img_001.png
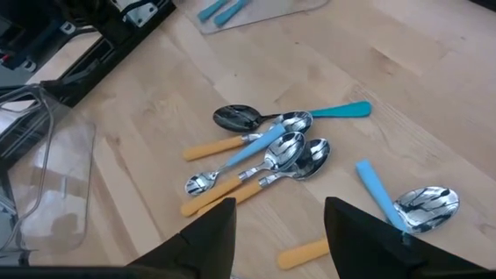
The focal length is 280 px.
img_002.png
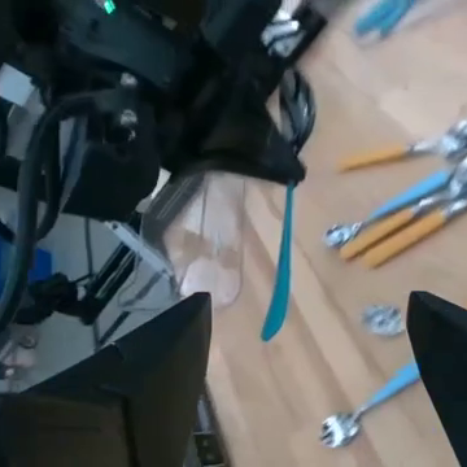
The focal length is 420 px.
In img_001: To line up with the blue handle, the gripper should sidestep right.
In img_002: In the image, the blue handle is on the right.
